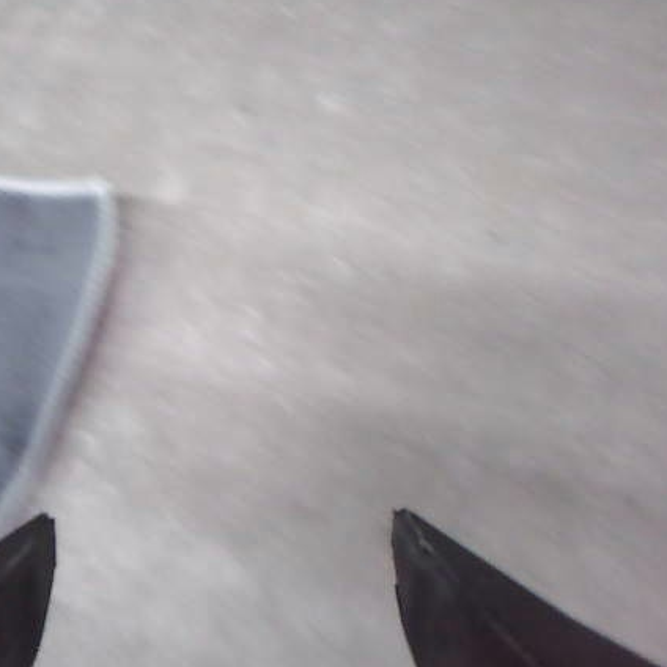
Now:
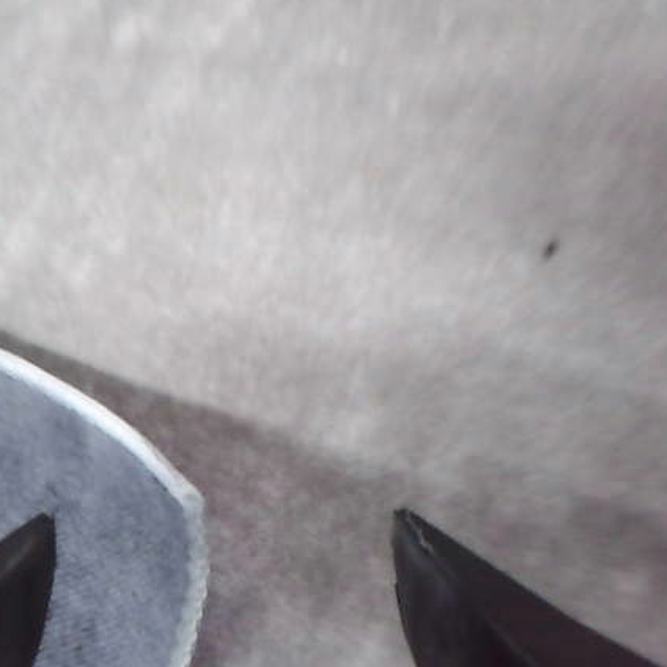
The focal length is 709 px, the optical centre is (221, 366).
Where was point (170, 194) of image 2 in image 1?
[66, 97]
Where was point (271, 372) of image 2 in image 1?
[130, 170]
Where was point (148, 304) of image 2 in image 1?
[58, 148]
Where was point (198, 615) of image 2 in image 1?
[103, 271]
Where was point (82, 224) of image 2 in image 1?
[11, 114]
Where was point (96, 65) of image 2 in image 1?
[10, 35]
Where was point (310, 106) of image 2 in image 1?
[140, 54]
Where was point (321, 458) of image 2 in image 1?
[158, 201]
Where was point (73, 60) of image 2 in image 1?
out of view
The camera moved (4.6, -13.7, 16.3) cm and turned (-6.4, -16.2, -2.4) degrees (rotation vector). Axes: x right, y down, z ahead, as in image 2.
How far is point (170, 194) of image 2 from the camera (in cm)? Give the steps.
In image 1: (66, 97)
Lens distortion: small
Without the rotation = (66, 97) rotated by (6.4, 16.2, 2.4) degrees = (280, 6)
Shift in y = 6 − 194 = -188 px
Pixels from centre = 6 − 366 = -360 px
Depth = (focal length × move down − pixels from centre × move ahead) ÷ shift = (709 × (-13.7) − (-360) × 16.3) ÷ (-188) = (-9713.3 − (-5868)) ÷ (-188) = -3845.3 ÷ (-188) = 20.5 cm
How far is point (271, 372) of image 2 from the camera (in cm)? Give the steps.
In image 1: (130, 170)
Lens distortion: small
Without the rotation = (130, 170) rotated by (6.4, 16.2, 2.4) degrees = (343, 80)
Shift in y = 80 − 372 = -292 px
Pixels from centre = 80 − 366 = -286 px
Depth = (focal length × move down − pixels from centre × move ahead) ÷ shift = (709 × (-13.7) − (-286) × 16.3) ÷ (-292) = (-9713.3 − (-4661.8)) ÷ (-292) = -5051.5 ÷ (-292) = 17.3 cm
